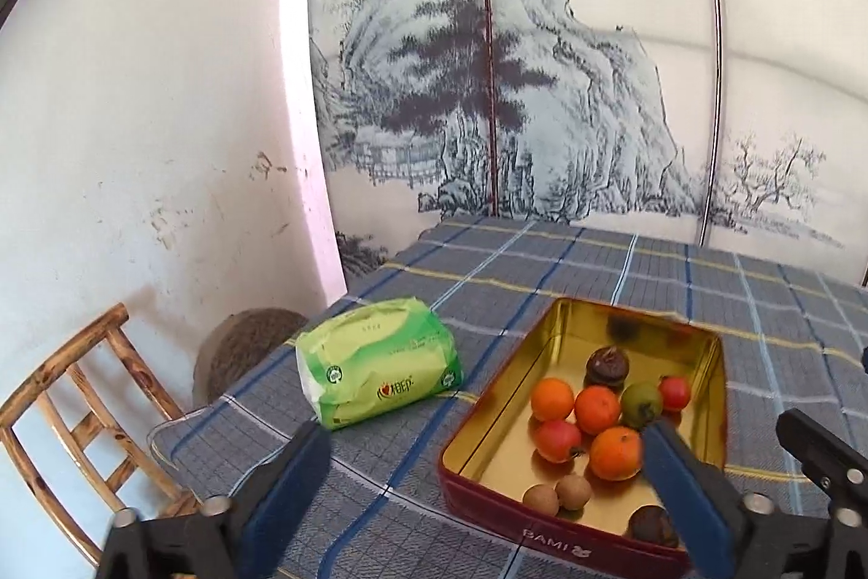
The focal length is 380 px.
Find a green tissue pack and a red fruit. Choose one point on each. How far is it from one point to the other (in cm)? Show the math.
Green tissue pack: at (374, 360), depth ≈ 29.9 cm
Red fruit: at (558, 440), depth ≈ 25.8 cm
Gap across the image ≈ 15.3 cm
Depth gap = 29.9 - 25.8 = 4.1 cm
Total distance = √(gap across the image² + depth gap²) = √(15.3² + 4.1²) = 15.8 cm
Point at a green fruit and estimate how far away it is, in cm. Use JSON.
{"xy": [643, 398], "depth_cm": 27.7}
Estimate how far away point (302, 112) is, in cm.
84.7
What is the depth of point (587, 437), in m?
0.287
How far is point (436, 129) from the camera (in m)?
0.803
